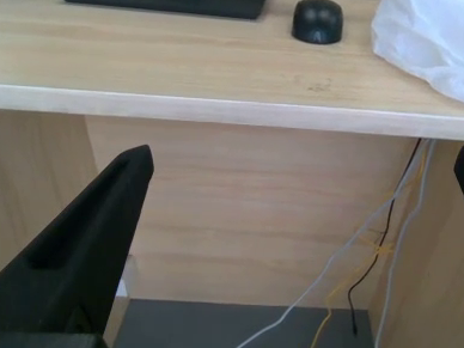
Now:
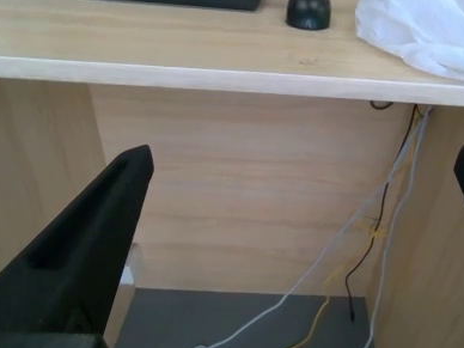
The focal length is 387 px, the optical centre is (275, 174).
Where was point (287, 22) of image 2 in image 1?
[293, 34]
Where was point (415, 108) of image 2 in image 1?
hidden
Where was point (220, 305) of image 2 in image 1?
[218, 318]
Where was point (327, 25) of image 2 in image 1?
[338, 38]
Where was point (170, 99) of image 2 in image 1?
hidden
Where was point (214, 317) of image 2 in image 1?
[212, 331]
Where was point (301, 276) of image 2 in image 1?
[303, 289]
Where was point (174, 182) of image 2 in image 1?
[169, 193]
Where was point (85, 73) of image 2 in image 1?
[56, 100]
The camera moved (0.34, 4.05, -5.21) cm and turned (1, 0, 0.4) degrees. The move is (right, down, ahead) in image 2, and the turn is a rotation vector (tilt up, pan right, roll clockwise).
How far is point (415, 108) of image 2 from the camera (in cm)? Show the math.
In image 1: hidden, so can't triangulate
Depth ~ 79.3 cm
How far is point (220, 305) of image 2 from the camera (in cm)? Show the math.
In image 1: (218, 318)
Lens distortion: small
Corrected for the turn = (218, 318) rotated by (-1, 0, -0.4) degrees = (219, 326)
Disparity in y = 326 - 305 = 21 px
Pixels from centre = 326 - 174 = 152 px
Depth = (focal length * move down - pixels from centre * move ahead) / disparity = (387 * 4.05 - 152 * (-5.21)) / 21 = (1567.35 - (-791.92)) / 21 = 2359.27 / 21 = 112.3 cm
